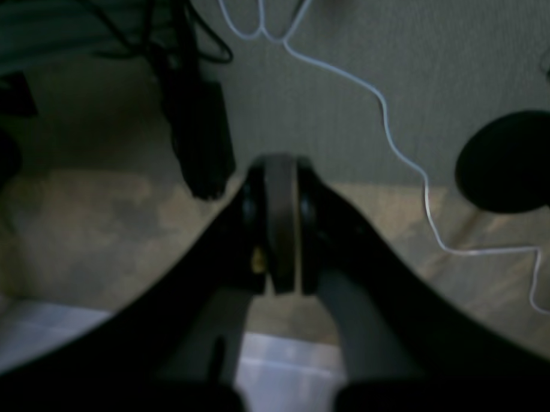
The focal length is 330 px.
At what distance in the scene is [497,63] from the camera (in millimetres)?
531

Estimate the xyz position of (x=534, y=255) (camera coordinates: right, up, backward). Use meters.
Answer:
(0.586, -0.112, -0.706)

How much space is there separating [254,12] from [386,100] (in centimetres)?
28.1

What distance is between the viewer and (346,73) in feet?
1.94

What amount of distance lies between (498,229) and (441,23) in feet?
1.47

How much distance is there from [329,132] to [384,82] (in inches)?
5.42

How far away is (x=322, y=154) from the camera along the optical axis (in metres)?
0.69

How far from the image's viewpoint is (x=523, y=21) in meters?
0.49

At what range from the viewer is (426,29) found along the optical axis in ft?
1.73

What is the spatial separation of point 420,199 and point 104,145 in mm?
710

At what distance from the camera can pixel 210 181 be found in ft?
2.46

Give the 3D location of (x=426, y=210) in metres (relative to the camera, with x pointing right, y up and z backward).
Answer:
(0.335, -0.010, -0.707)

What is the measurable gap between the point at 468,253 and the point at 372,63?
487 millimetres

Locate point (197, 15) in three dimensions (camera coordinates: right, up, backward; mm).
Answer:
(-134, 335, -582)

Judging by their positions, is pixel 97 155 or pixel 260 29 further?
pixel 97 155

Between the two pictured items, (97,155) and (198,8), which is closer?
(198,8)

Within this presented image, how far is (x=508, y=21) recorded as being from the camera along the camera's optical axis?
49.7 cm

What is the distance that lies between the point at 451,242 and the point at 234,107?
570mm

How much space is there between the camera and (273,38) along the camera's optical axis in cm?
58.3

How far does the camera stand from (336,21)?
54.8 cm
